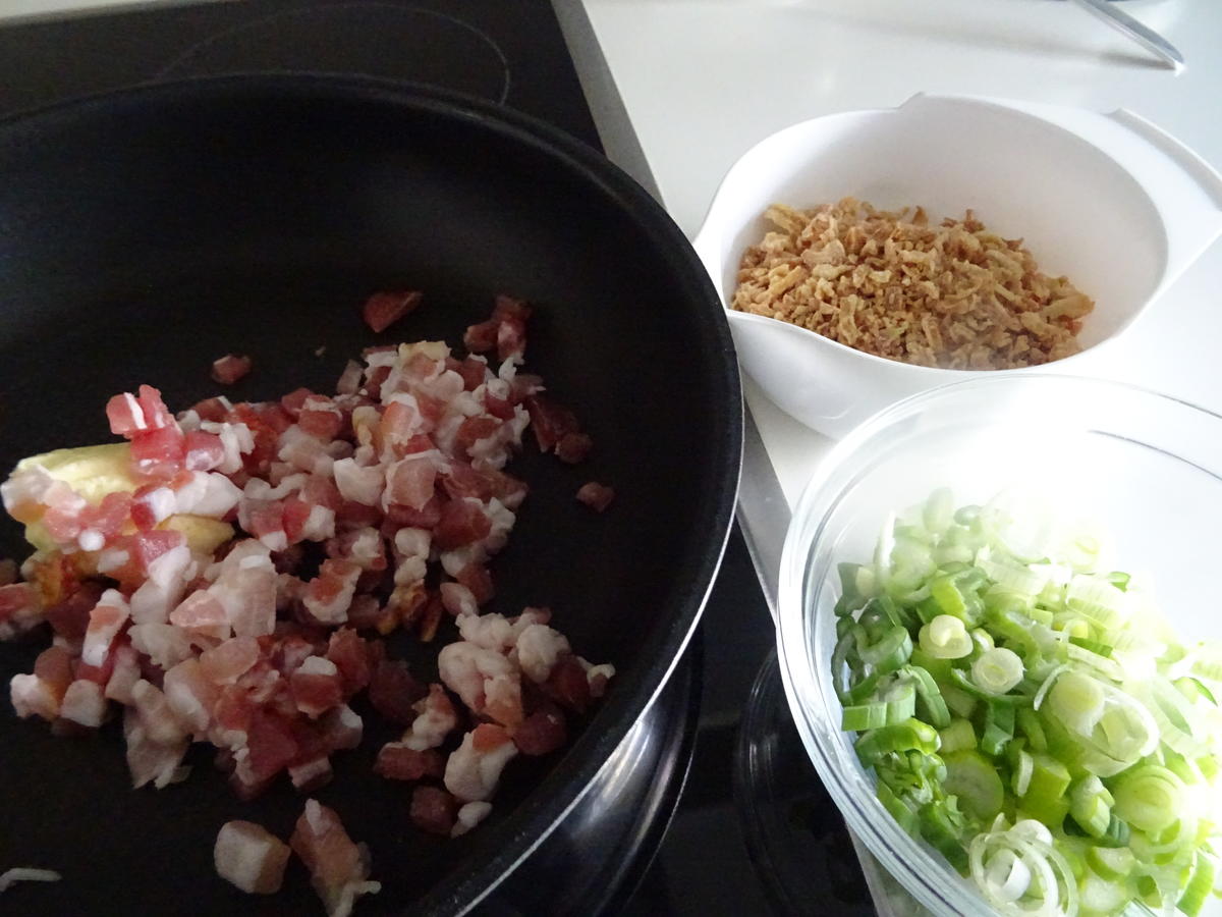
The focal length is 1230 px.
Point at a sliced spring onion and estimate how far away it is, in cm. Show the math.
Pixel: (897, 740)
Edges: (854, 747), (936, 733)
Apparent size = √((936 − 854)² + (747 − 733)²) = 83 px
Real size ≈ 1.7 cm
Distance = focal length × real size / apparent size = 1230 × 1.7 / 83 = 25.2 cm
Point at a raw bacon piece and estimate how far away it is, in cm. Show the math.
Pixel: (483, 681)
Edges: (442, 647), (520, 713)
Apparent size = √((520 − 442)² + (713 − 647)²) = 102 px
Real size ≈ 2.6 cm
Distance = focal length × real size / apparent size = 1230 × 2.6 / 102 = 31.4 cm
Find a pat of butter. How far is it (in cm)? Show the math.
Pixel: (115, 479)
Edges: (22, 460), (232, 536)
Apparent size = √((232 − 22)² + (536 − 460)²) = 223 px
Real size ≈ 6.2 cm
Distance = focal length × real size / apparent size = 1230 × 6.2 / 223 = 34.2 cm
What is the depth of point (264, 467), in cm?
35.6
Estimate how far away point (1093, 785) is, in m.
0.25
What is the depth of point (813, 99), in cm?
44.1
